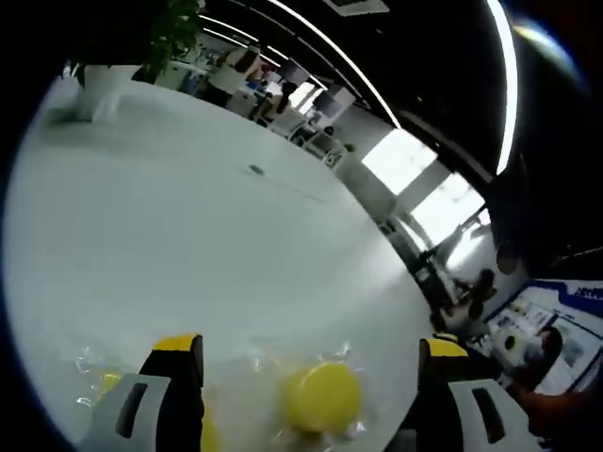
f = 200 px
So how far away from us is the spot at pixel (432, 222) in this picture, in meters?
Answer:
Approx. 4.026 meters.
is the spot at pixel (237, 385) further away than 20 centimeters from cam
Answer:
No.
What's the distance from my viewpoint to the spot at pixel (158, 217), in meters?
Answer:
Approx. 0.183 meters.
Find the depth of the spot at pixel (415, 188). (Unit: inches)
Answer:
Approx. 170.0 inches.
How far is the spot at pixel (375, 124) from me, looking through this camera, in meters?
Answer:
Approx. 4.896 meters.
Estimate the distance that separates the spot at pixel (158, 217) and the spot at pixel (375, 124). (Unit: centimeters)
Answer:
Approx. 625.4 centimeters.
